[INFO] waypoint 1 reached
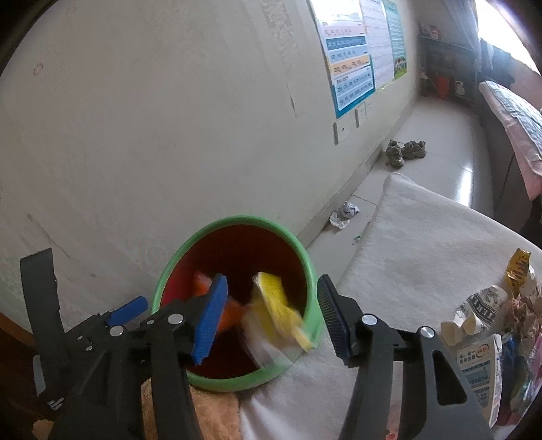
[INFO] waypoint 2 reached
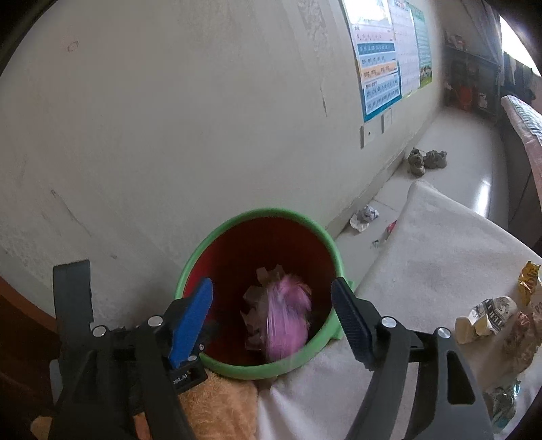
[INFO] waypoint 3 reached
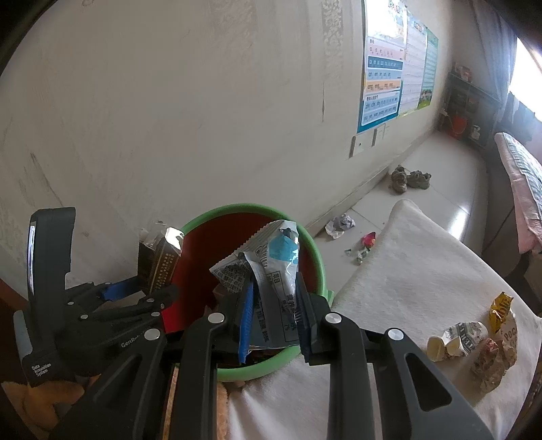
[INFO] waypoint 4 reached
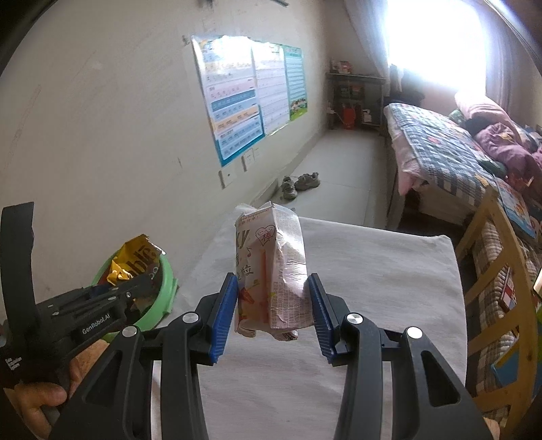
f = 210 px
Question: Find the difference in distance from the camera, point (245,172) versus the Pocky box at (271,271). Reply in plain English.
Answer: Relative to the camera, point (245,172) is deeper than the Pocky box at (271,271) by 910 mm.

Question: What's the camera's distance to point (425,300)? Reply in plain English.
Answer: The z-distance from the camera to point (425,300) is 270 mm.

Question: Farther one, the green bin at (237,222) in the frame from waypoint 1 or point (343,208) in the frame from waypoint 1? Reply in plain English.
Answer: Of the green bin at (237,222) in the frame from waypoint 1 and point (343,208) in the frame from waypoint 1, the one farther from the camera is point (343,208) in the frame from waypoint 1.

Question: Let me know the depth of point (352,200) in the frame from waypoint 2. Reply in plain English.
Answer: The camera sees point (352,200) in the frame from waypoint 2 at a depth of 781 mm.

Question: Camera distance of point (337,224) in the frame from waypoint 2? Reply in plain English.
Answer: The camera's distance to point (337,224) in the frame from waypoint 2 comes out to 777 mm.

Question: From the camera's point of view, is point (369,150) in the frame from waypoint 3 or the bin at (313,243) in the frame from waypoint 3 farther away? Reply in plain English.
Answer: Depth comparison of the bin at (313,243) in the frame from waypoint 3 and point (369,150) in the frame from waypoint 3: the farther is point (369,150) in the frame from waypoint 3.

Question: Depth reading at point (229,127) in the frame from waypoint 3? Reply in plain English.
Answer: The depth of point (229,127) in the frame from waypoint 3 is 344 mm.

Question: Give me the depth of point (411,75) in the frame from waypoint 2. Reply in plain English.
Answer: Looking through the camera, point (411,75) in the frame from waypoint 2 is about 670 mm away.

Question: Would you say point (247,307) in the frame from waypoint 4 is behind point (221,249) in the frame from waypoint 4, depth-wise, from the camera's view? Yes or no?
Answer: no

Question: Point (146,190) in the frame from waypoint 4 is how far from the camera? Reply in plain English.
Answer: The camera is separated from point (146,190) in the frame from waypoint 4 by 555 mm.

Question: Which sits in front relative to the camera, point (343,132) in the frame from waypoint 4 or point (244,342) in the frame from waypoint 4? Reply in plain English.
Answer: Of point (244,342) in the frame from waypoint 4 and point (343,132) in the frame from waypoint 4, the one nearer the lens is point (244,342) in the frame from waypoint 4.

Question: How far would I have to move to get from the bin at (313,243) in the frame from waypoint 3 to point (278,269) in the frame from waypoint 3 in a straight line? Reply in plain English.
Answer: The bin at (313,243) in the frame from waypoint 3 and point (278,269) in the frame from waypoint 3 are 158 mm apart.

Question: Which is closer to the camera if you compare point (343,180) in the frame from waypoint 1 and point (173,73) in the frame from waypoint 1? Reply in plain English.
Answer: Comparing point (343,180) in the frame from waypoint 1 with point (173,73) in the frame from waypoint 1, the nearer to the camera is point (173,73) in the frame from waypoint 1.

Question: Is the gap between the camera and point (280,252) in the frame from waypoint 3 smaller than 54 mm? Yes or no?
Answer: no

